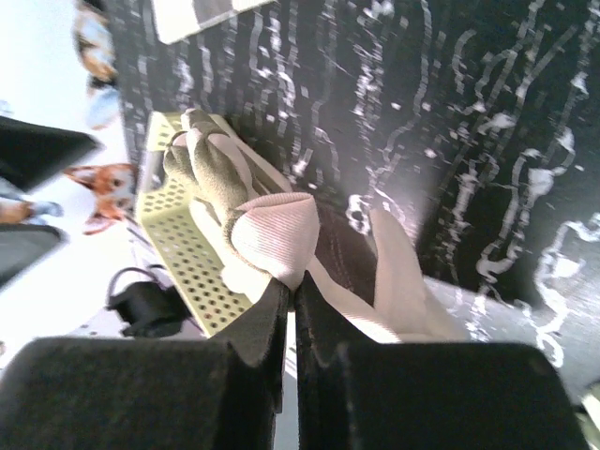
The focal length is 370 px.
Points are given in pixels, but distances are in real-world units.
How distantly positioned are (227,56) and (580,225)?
385 millimetres

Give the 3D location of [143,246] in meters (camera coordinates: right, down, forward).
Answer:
(-0.337, 0.037, 0.787)

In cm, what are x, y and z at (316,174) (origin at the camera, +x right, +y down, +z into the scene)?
(1.6, -5.7, 38.7)

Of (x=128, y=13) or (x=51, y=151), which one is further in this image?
(x=128, y=13)

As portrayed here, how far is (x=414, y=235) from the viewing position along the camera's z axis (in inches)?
12.84

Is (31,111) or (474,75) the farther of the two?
(31,111)

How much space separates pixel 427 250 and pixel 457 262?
0.027m

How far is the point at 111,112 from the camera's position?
2.369ft

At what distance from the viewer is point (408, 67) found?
0.939ft

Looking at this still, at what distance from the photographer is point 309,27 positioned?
0.338 metres

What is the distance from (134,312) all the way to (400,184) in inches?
16.28

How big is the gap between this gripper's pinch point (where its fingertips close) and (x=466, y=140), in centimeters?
19.6

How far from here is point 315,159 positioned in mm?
381

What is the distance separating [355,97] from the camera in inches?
12.86

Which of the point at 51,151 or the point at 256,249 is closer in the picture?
the point at 256,249

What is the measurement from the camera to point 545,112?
233 millimetres

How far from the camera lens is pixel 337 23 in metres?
0.318

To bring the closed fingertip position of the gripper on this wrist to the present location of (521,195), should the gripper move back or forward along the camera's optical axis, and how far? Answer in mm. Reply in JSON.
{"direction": "forward", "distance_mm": 108}

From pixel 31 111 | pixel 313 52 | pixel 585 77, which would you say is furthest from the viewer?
pixel 31 111

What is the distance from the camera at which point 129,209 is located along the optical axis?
0.810 metres

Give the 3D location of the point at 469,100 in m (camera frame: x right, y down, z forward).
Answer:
(0.121, -0.092, 0.262)

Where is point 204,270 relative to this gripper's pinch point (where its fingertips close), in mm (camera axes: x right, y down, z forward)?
(-138, 41, 389)

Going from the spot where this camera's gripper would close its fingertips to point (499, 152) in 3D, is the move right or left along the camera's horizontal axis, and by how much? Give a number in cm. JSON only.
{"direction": "right", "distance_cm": 14.3}

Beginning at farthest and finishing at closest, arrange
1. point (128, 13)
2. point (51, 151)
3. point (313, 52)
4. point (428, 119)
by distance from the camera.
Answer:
1. point (128, 13)
2. point (313, 52)
3. point (428, 119)
4. point (51, 151)

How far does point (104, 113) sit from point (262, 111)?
465mm

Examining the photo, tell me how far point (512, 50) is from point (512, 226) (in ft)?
0.393

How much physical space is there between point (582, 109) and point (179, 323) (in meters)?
0.536
